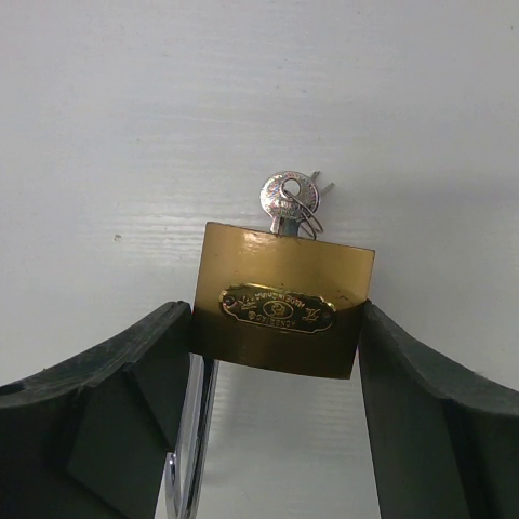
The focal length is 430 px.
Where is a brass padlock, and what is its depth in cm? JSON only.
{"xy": [283, 322], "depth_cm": 13.5}
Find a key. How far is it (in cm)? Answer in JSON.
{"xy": [290, 203], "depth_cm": 14.0}
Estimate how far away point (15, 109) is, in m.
0.20
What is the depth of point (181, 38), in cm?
19.4
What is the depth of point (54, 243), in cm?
20.2
